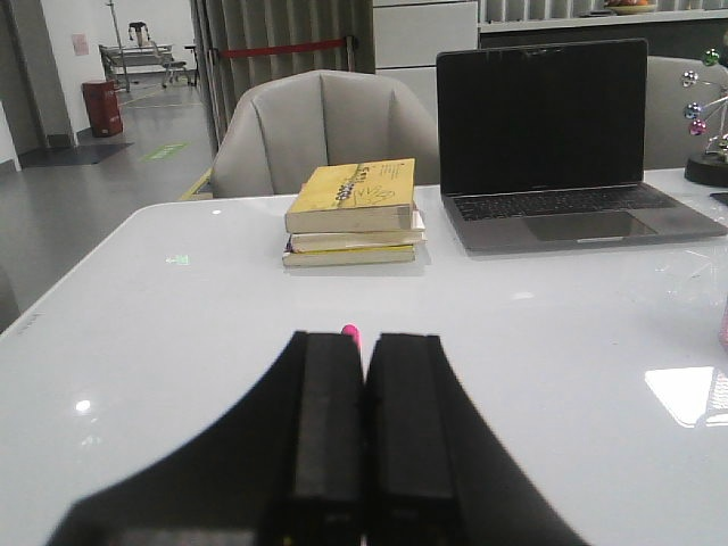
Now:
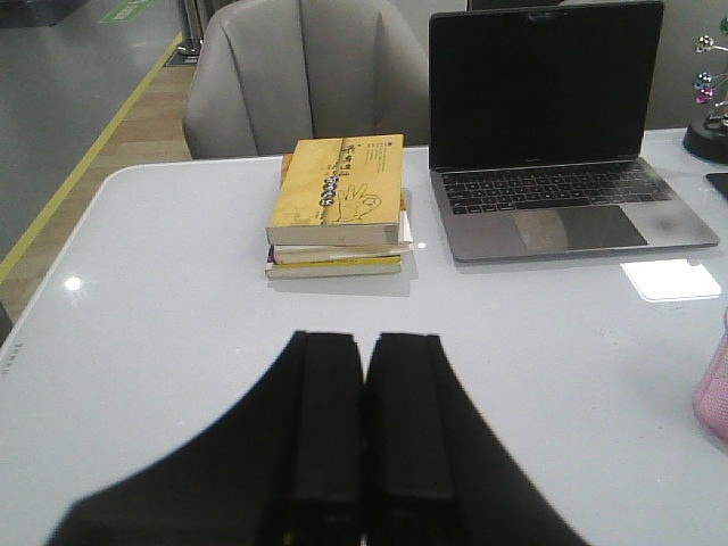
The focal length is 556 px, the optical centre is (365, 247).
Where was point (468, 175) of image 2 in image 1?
[478, 198]
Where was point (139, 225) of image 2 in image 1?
[163, 237]
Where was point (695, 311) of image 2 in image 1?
[712, 278]
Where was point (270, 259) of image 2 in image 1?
[287, 250]
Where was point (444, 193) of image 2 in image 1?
[455, 209]
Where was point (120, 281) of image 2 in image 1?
[141, 272]
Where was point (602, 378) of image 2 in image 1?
[622, 324]
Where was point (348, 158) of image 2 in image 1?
[363, 174]
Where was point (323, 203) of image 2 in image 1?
[339, 198]
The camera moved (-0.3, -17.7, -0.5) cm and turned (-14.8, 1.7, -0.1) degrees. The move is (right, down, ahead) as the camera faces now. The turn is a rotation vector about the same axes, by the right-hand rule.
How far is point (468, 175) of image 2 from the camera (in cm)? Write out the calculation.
In image 1: (478, 198)
Lens distortion: small
Corrected for the turn = (478, 198) rotated by (14.8, -1.7, 0.1) degrees = (467, 47)
Shift in y = 47 - 175 = -128 px
Pixels from centre = 47 - 247 = -200 px
Depth = (focal length * move down - pixels from centre * move ahead) / shift = (556 * (-17.7) - (-200) * (-0.5)) / (-128) = (-9841.2 - 100) / (-128) = -9941.2 / (-128) = 77.7 cm
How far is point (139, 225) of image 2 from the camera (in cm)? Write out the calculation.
In image 1: (163, 237)
Lens distortion: small
Corrected for the turn = (163, 237) rotated by (14.8, -1.7, 0.1) degrees = (136, 88)
Shift in y = 88 - 225 = -137 px
Pixels from centre = 88 - 247 = -159 px
Depth = (focal length * move down - pixels from centre * move ahead) / shift = (556 * (-17.7) - (-159) * (-0.5)) / (-137) = (-9841.2 - 79.5) / (-137) = -9920.7 / (-137) = 72.4 cm
